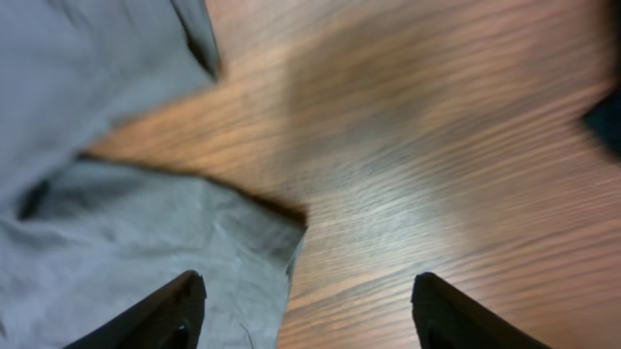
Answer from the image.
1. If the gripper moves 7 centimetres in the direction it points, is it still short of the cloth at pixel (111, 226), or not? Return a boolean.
true
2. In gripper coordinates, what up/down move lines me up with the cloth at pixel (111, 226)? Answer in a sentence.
Shift 6.1 centimetres down.
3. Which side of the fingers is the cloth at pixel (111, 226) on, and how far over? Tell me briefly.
Around 14.7 centimetres to the left.
